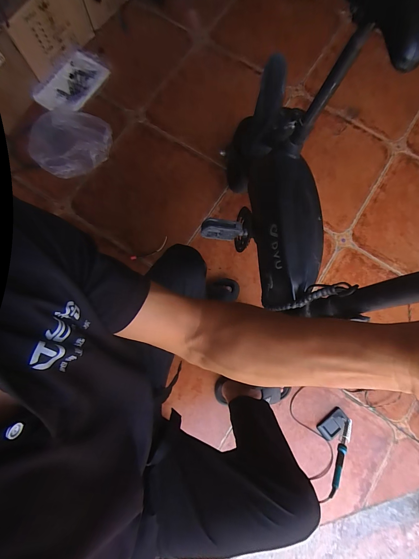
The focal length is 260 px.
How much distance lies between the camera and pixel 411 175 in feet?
3.521

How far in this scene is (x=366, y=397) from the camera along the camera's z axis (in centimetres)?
90.4

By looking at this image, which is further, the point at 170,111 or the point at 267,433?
the point at 170,111

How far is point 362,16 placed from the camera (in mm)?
445

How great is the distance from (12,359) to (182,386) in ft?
2.591

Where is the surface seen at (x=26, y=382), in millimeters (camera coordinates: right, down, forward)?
(-142, 80, 202)

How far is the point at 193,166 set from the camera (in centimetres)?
103.8

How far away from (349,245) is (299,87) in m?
0.728

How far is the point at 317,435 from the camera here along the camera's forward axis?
2.894ft

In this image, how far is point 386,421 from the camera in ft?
2.966

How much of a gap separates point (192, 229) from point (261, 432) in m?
0.726

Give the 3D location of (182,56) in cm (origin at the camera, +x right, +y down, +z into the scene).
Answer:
(-11.6, -96.3, 112.8)

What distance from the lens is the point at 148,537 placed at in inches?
16.65

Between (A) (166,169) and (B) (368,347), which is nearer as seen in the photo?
(B) (368,347)

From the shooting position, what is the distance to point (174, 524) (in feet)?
1.413

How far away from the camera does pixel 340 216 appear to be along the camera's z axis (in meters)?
1.027

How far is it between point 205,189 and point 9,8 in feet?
2.847

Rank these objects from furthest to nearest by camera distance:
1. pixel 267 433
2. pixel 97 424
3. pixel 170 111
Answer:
1. pixel 170 111
2. pixel 267 433
3. pixel 97 424

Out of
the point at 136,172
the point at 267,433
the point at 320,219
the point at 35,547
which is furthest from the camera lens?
the point at 136,172

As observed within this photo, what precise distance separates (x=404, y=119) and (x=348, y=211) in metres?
0.507

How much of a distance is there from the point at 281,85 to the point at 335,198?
0.476 meters

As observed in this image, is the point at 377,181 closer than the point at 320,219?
No

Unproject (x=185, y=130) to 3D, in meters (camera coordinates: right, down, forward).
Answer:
(-0.101, -0.637, 1.117)
